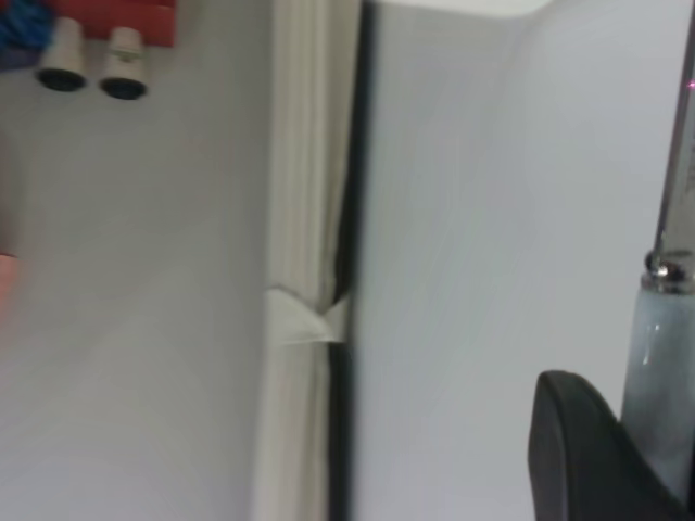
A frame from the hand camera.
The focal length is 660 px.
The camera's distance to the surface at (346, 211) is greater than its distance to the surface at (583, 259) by 63.2 cm.
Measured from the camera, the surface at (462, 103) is 81.8 cm away.
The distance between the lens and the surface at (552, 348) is 62.2 cm.
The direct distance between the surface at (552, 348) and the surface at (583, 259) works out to 9.3 cm.
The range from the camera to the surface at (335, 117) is 115.4 cm.
